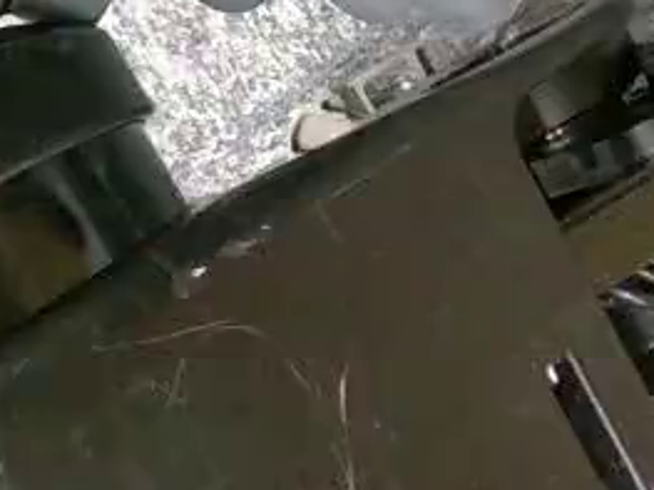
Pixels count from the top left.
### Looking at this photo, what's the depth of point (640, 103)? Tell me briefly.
Point (640, 103) lies at roughly 246 mm from the camera.

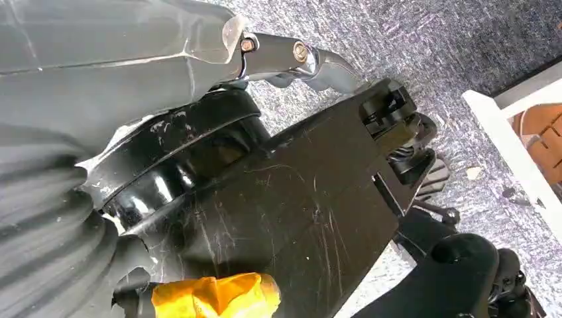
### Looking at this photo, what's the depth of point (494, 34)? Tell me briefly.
Point (494, 34) lies at roughly 411 mm from the camera.

